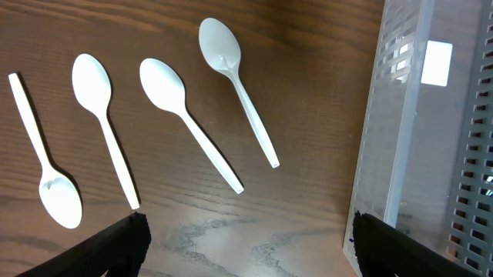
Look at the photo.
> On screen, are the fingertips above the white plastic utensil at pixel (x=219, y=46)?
No.
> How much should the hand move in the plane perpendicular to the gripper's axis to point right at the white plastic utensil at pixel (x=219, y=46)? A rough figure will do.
The lateral and vertical move bringing the gripper in line with the white plastic utensil at pixel (x=219, y=46) is 29 mm left and 45 mm up.
